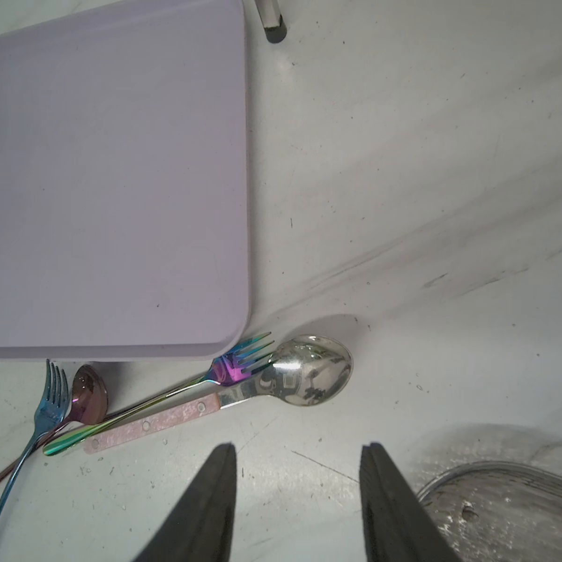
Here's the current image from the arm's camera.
### If you push the rainbow fork near 231,366 sideways from its right side, as seen from the camera, does it move away from the gripper or toward the gripper?
away from the gripper

### Would nudging the rainbow fork near 231,366 a little to the right in the camera's view make the gap between the rainbow fork near 231,366 and the gripper larger or smaller?
smaller

